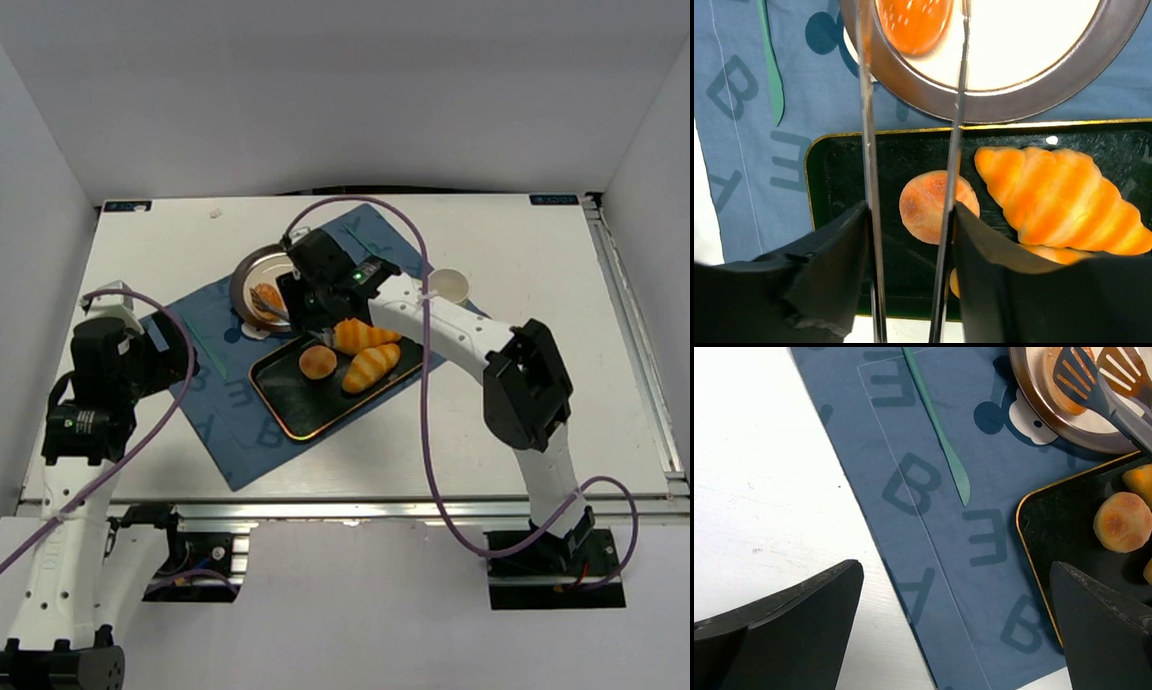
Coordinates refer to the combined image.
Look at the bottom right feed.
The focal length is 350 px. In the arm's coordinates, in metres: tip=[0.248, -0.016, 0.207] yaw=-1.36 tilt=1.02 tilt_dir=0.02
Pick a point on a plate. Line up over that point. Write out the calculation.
Plate: at (1021, 382)
Where the gripper would land: (901, 567)
Offset right in the picture: about 0.112 m
Offset up in the picture: about 0.188 m
Picture right, in the arm's axes = (cos(yaw), sin(yaw)) = (cos(-1.36), sin(-1.36)) = (0.209, -0.978)
Picture up, in the arm's axes = (-sin(yaw), cos(yaw)) = (0.978, 0.209)
Move = offset right * picture right + offset up * picture up = 0.112 * (0.209, -0.978) + 0.188 * (0.978, 0.209) = (0.207, -0.070) m
New position = tip + move = (0.248, -0.016) + (0.207, -0.070) = (0.455, -0.086) m
Distance to move = sqrt(0.207^2 + (-0.070)^2) = 0.219 m
Lined up before moving (within 0.02 m)? 0.219 >= 0.02, so no
